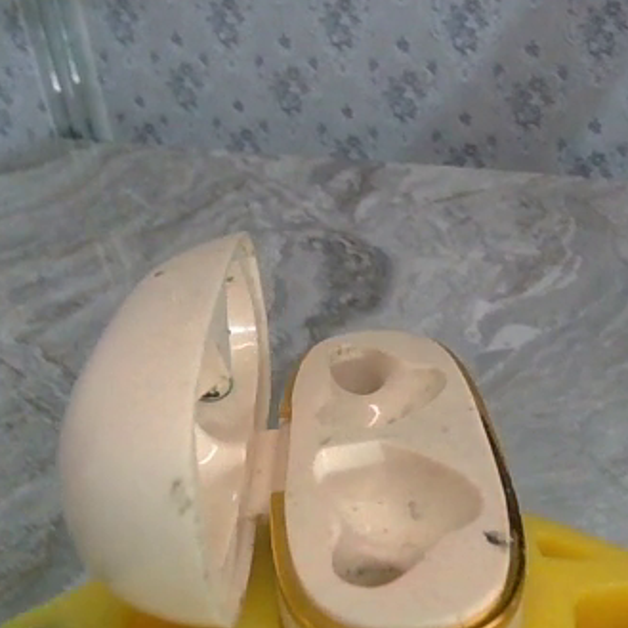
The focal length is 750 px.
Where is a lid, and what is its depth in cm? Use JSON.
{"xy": [170, 399], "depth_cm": 6.0}
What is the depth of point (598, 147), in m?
0.664
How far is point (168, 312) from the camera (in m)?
0.069
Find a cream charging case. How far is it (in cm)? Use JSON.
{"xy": [378, 481], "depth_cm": 7.4}
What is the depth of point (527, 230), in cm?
52.6
